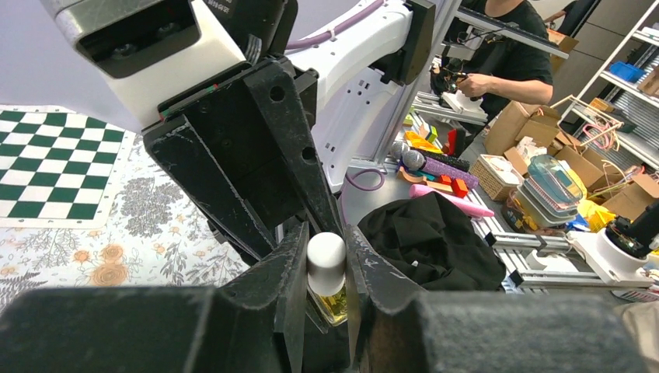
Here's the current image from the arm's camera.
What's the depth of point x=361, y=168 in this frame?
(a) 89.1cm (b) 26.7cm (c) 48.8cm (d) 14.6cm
a
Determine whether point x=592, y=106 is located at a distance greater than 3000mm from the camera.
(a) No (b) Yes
b
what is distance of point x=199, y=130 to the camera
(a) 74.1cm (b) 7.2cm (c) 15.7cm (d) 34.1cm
c
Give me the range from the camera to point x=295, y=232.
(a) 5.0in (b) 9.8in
a
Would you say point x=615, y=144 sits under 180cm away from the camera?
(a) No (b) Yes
a
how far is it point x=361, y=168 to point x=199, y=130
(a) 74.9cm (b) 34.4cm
a
